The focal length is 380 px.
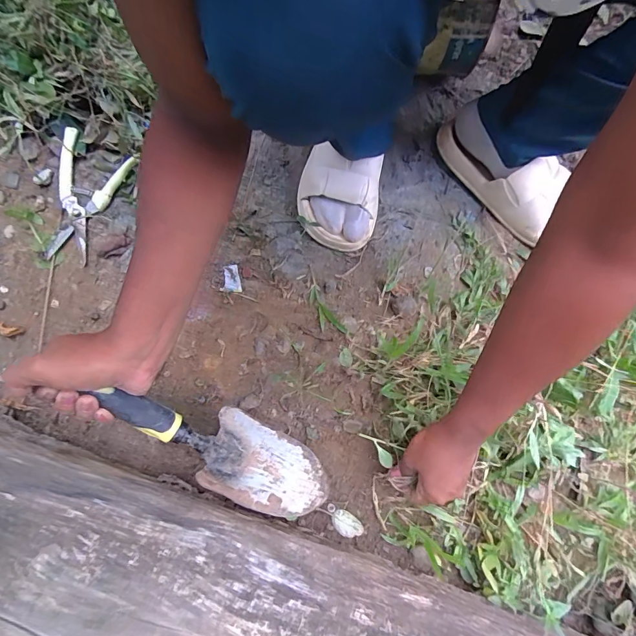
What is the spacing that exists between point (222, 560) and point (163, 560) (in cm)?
4.8

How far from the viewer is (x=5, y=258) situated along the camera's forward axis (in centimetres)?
50.3

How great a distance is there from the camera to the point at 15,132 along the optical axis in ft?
1.681

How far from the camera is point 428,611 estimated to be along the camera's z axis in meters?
0.332

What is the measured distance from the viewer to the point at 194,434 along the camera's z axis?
36.2cm

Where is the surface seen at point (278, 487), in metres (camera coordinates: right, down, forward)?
(-0.042, 0.178, 0.401)

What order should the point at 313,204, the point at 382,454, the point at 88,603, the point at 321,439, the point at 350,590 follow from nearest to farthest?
the point at 88,603, the point at 350,590, the point at 382,454, the point at 321,439, the point at 313,204

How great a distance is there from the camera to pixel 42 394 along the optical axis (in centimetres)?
30.7

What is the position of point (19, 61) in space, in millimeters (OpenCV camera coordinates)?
(-365, -314, 469)

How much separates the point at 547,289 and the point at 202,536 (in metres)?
0.340

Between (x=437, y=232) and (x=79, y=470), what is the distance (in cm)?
50.2

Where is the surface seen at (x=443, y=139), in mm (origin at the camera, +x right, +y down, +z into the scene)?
(175, -250, 536)

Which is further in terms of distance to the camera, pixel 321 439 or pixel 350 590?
pixel 321 439

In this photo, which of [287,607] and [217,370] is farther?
[217,370]

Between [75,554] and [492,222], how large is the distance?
23.08 inches

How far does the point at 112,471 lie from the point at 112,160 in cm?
40.7

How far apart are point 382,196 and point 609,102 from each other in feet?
0.835

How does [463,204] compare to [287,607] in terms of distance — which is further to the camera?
[463,204]

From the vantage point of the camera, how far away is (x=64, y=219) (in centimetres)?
50.1

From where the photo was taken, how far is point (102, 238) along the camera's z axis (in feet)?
1.648

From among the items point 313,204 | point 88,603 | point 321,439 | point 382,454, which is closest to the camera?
point 88,603

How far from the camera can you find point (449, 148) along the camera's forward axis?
533mm

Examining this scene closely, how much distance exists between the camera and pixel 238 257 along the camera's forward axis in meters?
0.506
